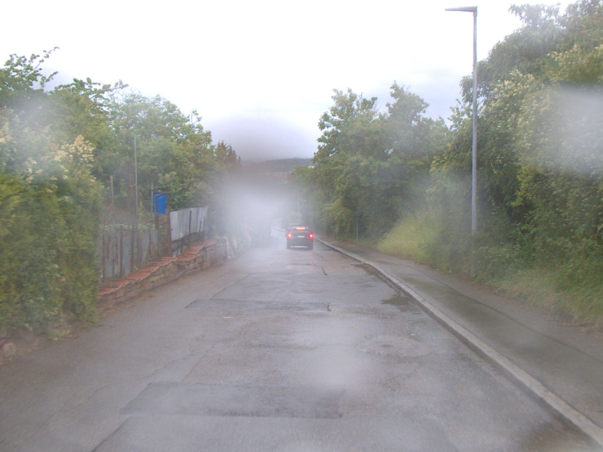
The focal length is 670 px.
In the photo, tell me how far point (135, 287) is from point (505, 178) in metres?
8.38

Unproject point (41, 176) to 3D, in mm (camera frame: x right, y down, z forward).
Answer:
(-3077, -554, 8076)

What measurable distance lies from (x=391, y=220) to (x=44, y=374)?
94.8 feet

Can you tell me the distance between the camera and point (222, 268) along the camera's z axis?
22.8 meters

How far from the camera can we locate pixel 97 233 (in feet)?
34.1

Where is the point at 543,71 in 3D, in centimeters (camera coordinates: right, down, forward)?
(507, -308, 1367)

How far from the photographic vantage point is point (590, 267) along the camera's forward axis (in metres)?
9.38

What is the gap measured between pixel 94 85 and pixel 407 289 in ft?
90.3

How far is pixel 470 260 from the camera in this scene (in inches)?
685

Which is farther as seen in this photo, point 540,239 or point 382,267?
point 382,267

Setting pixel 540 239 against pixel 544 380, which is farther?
pixel 540 239

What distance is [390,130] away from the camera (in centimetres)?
3319

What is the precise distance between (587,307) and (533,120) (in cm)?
372

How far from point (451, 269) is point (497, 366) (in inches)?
427

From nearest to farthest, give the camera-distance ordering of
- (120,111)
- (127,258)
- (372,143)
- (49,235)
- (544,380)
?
(544,380), (49,235), (127,258), (372,143), (120,111)

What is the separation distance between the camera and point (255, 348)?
825 cm

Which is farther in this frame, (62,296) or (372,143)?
(372,143)

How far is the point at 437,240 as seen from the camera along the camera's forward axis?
2081cm

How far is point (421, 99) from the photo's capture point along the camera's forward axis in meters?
34.6

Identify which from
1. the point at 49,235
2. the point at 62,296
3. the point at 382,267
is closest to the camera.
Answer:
the point at 49,235

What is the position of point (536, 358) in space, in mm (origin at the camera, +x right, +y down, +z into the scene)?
(2454, 1319, 6850)

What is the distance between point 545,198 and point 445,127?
100.0ft

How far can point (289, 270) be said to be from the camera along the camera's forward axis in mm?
22808
